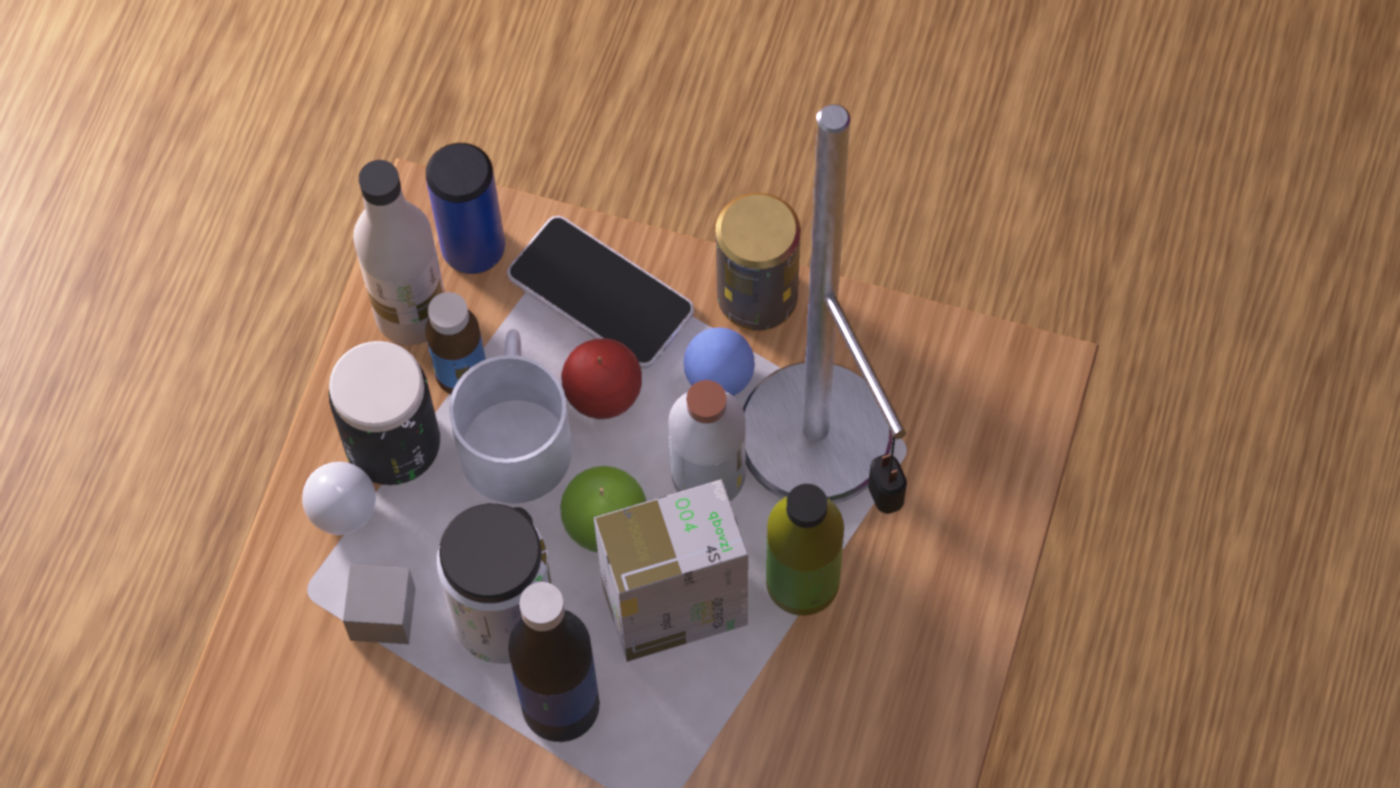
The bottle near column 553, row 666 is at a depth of 2.06 meters.
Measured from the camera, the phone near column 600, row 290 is 2.34 meters away.
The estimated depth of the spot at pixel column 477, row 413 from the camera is 2.30 meters.
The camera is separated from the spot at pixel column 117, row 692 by 2.87 meters.
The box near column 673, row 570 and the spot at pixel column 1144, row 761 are 0.90 meters apart.
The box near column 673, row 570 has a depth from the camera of 2.09 meters.
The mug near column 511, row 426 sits 2.30 meters from the camera.
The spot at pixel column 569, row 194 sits 3.09 meters from the camera.
